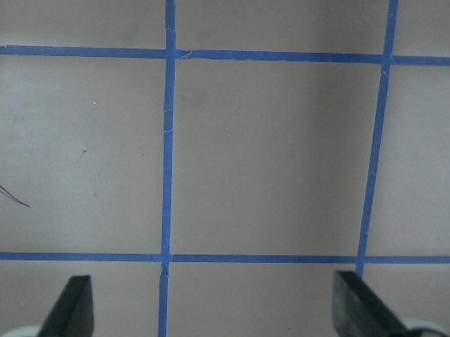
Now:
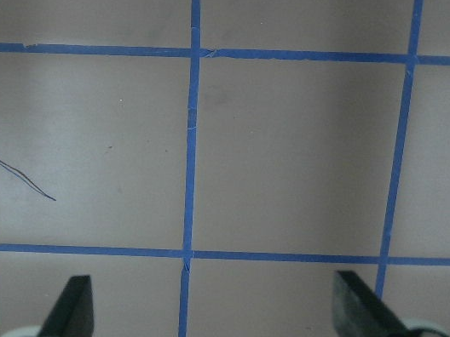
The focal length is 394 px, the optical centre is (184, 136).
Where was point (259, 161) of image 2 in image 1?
[237, 163]
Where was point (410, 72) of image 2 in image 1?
[385, 73]
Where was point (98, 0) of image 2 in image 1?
[68, 0]
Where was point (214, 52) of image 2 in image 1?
[189, 53]
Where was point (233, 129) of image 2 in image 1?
[210, 132]
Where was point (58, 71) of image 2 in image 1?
[28, 74]
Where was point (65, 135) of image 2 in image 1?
[37, 140]
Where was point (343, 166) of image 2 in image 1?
[320, 167]
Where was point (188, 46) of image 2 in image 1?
[163, 47]
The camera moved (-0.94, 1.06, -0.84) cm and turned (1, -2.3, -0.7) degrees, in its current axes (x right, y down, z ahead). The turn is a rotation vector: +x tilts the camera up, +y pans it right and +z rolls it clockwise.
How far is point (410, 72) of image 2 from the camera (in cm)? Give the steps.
Match in image 1: (385, 73)
Lens distortion: small
With the camera's turn undone = (385, 73) rotated by (-1, 2.3, 0.7) degrees = (406, 81)
Shift in y = 81 - 72 = 9 px, too small to triangulate
Estimated depth ≈ 43.6 cm
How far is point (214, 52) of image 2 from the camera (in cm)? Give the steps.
Match in image 1: (189, 53)
Lens distortion: small
With the camera's turn undone = (189, 53) rotated by (-1, 2.3, 0.7) degrees = (206, 60)
Shift in x = 206 - 214 = -8 px, too small to triangulate
Estimated depth ≈ 43.5 cm
